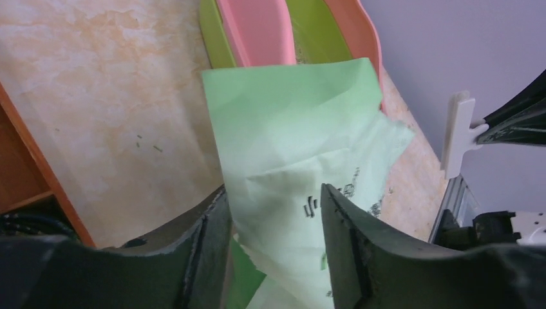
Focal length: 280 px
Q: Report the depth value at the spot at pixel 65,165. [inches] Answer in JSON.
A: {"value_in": 10.5}
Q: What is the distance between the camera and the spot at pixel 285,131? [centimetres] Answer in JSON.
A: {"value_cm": 14.0}
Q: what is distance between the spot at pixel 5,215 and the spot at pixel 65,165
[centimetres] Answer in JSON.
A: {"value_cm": 8.4}
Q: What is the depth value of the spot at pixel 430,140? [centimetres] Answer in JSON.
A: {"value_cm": 88.9}
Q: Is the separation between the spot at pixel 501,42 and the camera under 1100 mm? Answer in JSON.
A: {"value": true}
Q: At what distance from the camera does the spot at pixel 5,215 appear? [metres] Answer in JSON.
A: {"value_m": 0.190}
